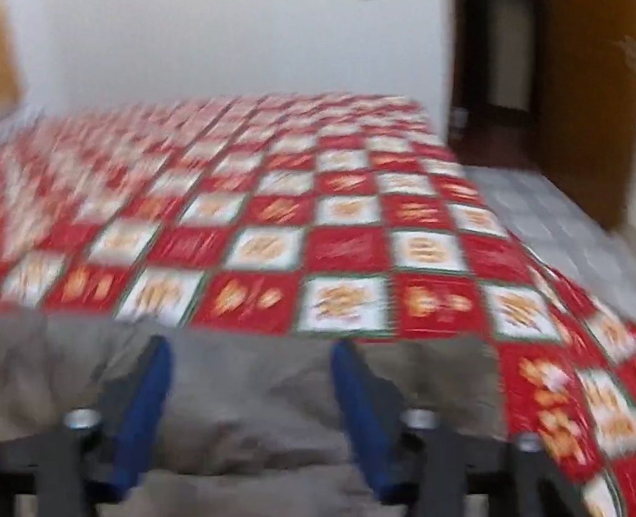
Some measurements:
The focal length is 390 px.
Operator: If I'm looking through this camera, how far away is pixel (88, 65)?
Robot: The depth is 1852mm.
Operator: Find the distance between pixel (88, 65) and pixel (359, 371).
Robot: It's about 2566mm.
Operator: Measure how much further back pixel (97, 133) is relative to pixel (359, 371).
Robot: About 890mm.
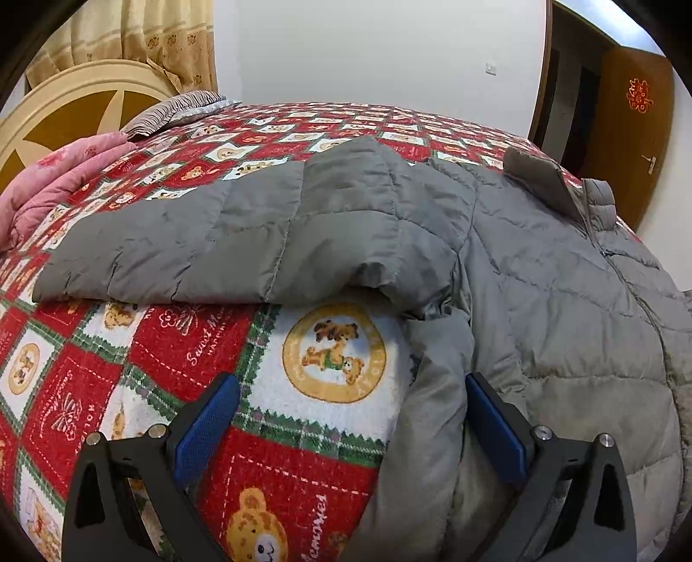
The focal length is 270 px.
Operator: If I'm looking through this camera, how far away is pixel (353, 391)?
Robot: The depth is 105mm.
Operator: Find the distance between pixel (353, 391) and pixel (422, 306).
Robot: It's about 49mm.
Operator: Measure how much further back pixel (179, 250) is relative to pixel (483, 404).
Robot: About 59mm.
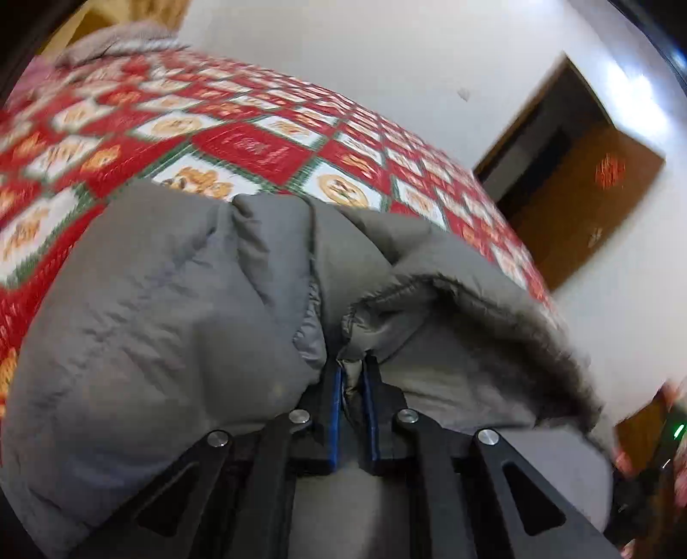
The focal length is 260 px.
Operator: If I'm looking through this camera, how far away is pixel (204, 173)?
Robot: The depth is 158mm.
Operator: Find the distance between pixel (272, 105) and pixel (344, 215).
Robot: It's about 356mm.
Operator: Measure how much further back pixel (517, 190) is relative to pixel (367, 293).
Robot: About 2883mm.
